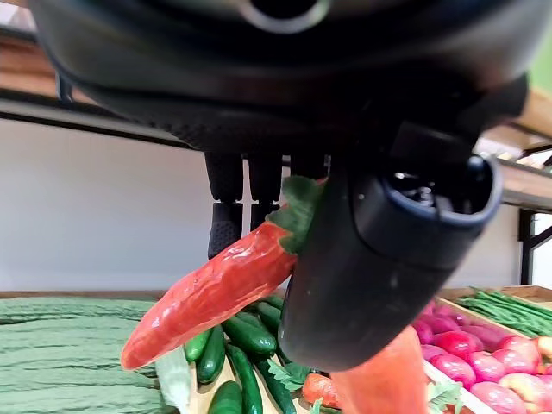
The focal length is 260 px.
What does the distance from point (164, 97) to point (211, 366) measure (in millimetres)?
402

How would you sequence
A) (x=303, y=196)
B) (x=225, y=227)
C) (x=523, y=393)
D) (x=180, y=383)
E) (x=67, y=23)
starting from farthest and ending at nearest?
(x=523, y=393) > (x=180, y=383) > (x=225, y=227) > (x=303, y=196) > (x=67, y=23)

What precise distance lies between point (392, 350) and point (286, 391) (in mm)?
319

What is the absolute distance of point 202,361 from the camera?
36.6 centimetres

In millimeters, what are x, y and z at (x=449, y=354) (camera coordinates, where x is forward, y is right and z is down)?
(461, 281, 243)

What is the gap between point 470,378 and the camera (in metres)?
0.39

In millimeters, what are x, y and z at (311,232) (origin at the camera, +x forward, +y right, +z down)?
(68, 6, 4)

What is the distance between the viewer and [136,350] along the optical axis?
0.325ft

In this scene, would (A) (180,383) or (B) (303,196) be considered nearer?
(B) (303,196)

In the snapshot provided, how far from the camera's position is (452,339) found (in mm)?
515

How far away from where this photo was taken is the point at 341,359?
75 mm

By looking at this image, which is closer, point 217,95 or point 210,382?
point 217,95

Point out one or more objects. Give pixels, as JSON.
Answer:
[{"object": "carrot", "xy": [220, 289]}]

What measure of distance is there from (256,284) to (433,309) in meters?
0.74

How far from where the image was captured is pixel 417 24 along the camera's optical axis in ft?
0.13

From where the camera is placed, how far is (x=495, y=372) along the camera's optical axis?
0.41 m

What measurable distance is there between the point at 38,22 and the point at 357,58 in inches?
2.18

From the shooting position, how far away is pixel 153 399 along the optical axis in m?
0.31
